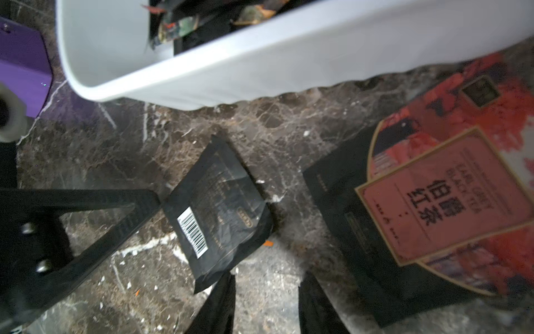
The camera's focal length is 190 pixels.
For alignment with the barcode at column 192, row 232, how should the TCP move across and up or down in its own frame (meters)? It's 0.058m to the left and 0.020m down.
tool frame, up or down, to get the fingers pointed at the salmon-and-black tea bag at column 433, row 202 Shift up.
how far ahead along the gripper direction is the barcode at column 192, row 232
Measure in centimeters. 5.1cm forward.
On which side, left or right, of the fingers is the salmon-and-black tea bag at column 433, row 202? Right.
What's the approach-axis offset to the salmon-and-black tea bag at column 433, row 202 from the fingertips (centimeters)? 0.6cm along the approach axis.
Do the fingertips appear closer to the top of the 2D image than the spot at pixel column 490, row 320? Yes.
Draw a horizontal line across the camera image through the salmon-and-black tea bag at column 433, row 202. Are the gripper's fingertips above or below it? In the camera image, the gripper's fingertips are below the salmon-and-black tea bag at column 433, row 202.
